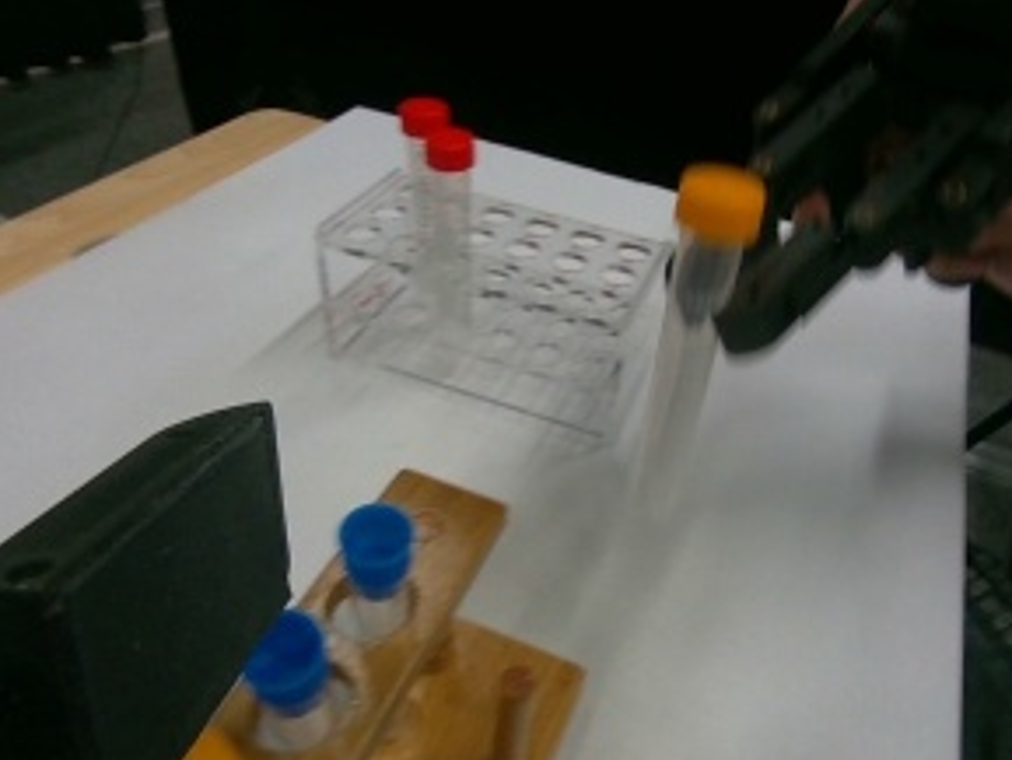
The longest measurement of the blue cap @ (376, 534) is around 2.0 cm.
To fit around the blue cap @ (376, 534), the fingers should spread 1.4 cm.
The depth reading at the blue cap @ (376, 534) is 16.5 cm.
